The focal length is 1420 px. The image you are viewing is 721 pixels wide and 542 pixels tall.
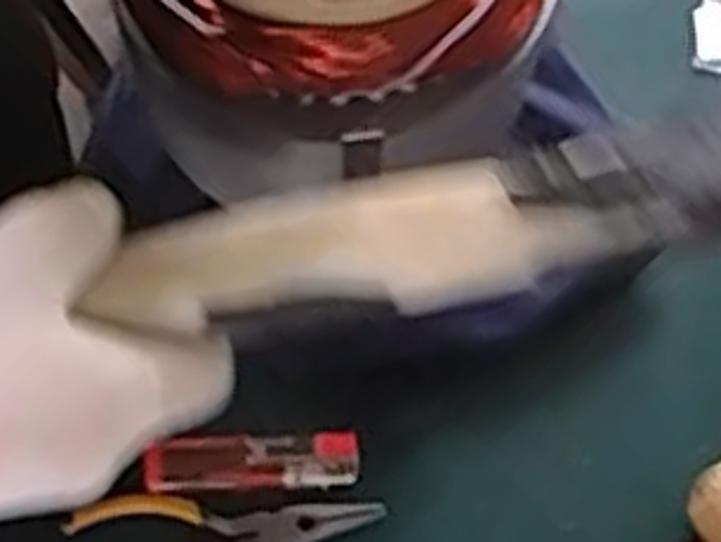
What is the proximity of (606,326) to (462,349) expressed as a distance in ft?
0.199

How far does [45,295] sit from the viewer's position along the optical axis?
38.3 centimetres

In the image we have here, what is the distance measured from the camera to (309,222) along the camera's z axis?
40.3 cm

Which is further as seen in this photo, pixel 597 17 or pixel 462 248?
pixel 597 17

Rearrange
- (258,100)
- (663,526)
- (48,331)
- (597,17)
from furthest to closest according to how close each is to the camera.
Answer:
(597,17) > (663,526) > (258,100) > (48,331)

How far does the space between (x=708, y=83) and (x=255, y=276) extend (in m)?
0.302

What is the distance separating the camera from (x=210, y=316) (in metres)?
0.401

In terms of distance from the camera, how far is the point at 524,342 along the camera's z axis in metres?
0.569

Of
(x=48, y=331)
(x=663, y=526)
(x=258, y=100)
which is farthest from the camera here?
(x=663, y=526)

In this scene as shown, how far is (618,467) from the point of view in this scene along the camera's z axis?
0.576 m

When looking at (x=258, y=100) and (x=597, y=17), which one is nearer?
(x=258, y=100)

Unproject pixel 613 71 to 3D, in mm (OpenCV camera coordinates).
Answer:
(109, -86, 610)

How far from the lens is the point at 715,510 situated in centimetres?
53.5

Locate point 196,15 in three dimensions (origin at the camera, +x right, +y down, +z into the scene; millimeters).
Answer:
(-50, -78, 440)

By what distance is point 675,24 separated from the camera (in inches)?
25.09

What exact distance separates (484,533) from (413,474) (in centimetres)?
3.7

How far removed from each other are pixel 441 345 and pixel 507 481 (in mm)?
62

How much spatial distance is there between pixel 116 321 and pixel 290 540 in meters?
0.196

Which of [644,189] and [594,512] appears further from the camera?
[594,512]

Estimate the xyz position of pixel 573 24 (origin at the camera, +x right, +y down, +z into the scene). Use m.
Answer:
(0.093, -0.107, 0.617)

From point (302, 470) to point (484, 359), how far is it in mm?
86

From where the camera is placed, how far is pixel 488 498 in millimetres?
571

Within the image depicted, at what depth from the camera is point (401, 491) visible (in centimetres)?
57.1
